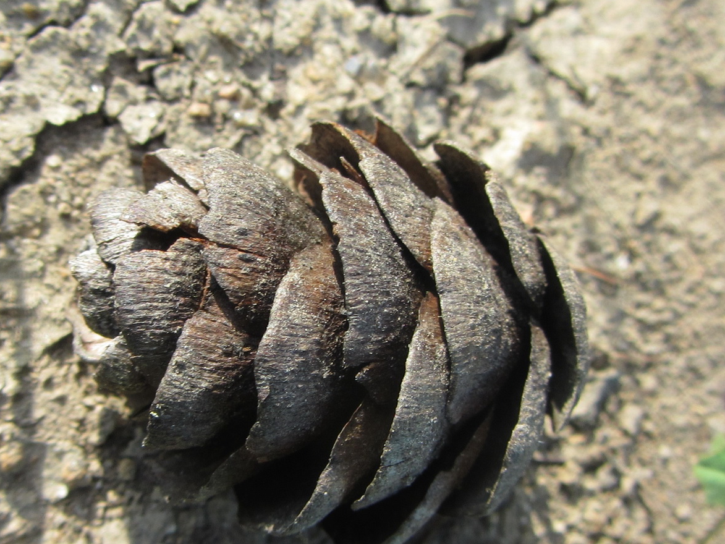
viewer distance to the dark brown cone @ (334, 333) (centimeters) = 4.1
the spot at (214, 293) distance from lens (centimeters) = 4.1
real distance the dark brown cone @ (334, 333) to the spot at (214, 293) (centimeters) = 0.7
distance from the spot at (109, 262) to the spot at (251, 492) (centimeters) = 1.6
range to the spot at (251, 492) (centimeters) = 4.7
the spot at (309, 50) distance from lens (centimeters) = 6.1
